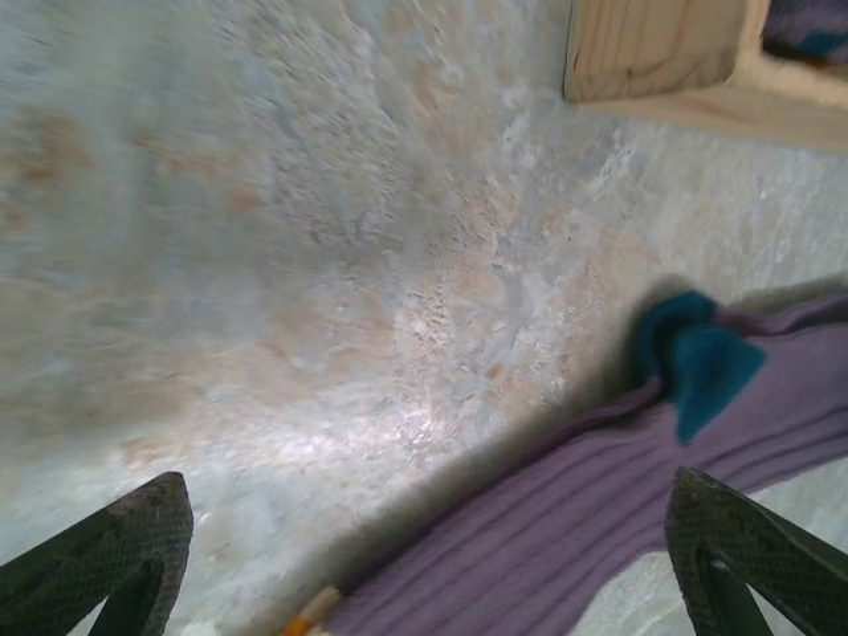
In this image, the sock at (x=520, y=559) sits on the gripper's right.
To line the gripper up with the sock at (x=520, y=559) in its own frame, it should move 3.1 cm right and 7.7 cm down.
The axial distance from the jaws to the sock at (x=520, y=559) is 4.7 cm.
